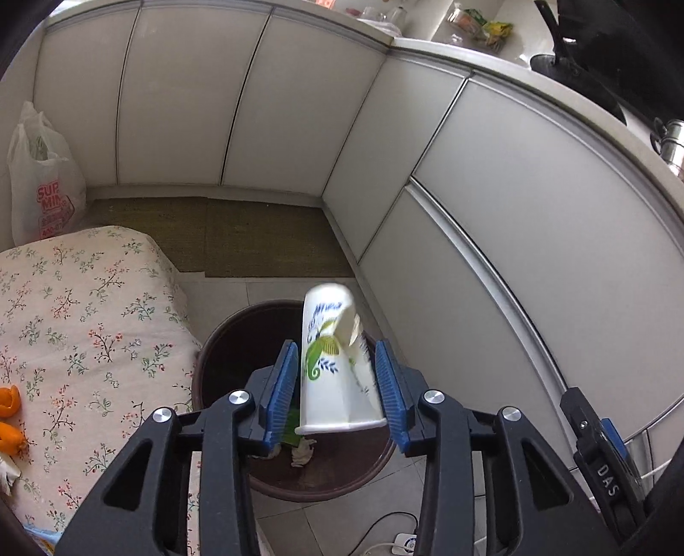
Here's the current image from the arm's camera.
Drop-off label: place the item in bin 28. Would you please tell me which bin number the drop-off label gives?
Bin 28.
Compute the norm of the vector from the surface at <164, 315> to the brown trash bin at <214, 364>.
106 mm
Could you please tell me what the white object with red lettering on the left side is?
It is a plastic bag.
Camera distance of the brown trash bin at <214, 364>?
279 mm
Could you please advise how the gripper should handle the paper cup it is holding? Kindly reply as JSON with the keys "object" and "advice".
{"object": "paper cup", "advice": "Hold it gently, as it is thin and already dented, and squeezing harder could crush it further."}
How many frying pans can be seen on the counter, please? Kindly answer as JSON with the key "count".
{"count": 1}
